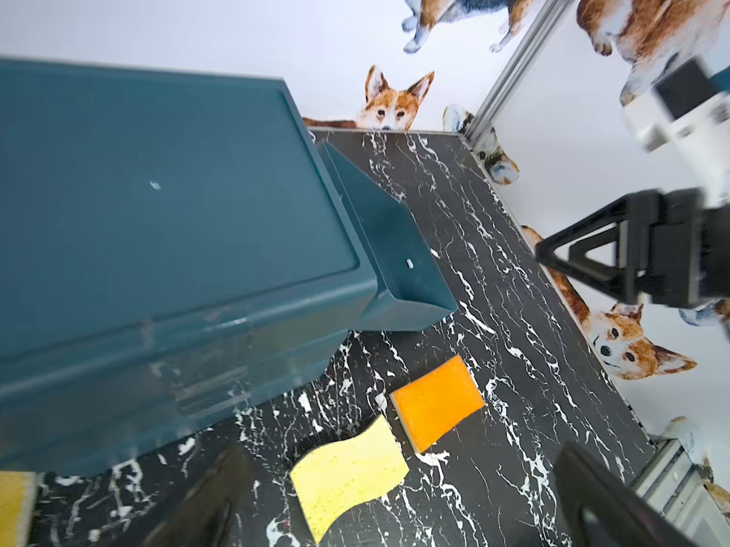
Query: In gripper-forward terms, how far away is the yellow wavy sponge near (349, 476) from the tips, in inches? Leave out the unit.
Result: 5.6
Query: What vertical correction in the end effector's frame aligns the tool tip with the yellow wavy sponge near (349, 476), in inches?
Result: 8.9 down
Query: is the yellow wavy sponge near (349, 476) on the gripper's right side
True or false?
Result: False.
